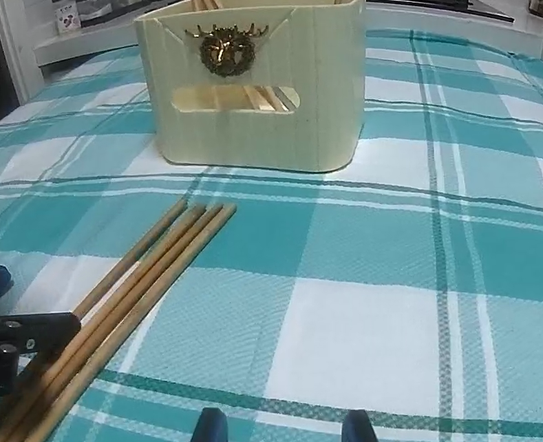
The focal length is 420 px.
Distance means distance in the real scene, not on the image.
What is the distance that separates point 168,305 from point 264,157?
14.2 centimetres

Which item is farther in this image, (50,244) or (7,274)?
(50,244)

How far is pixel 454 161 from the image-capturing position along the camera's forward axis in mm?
316

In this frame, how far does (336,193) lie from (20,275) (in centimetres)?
22.2

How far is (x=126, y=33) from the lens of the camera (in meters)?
0.758

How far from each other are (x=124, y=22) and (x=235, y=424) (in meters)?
0.867

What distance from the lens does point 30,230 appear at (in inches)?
11.45

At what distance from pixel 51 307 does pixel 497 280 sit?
0.841 ft

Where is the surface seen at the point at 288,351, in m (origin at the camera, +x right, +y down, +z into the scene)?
(0.007, 0.059, 0.186)

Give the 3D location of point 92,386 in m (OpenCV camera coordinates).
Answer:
(-0.086, 0.075, 0.176)

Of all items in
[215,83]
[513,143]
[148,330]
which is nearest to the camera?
[148,330]

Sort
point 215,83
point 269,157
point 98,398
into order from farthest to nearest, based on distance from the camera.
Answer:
point 269,157
point 215,83
point 98,398

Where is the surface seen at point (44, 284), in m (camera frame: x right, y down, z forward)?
(-0.144, 0.034, 0.238)

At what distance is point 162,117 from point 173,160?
0.127ft

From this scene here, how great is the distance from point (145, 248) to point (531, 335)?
8.85 inches

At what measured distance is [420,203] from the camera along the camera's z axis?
0.893 feet

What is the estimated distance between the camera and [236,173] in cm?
32.0

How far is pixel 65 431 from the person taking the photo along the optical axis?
6.15 inches

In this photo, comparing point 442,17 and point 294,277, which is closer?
point 294,277

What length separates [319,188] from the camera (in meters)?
0.292

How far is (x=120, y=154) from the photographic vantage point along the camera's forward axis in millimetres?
372

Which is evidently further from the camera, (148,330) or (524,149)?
(524,149)

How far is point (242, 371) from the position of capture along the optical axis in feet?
0.587
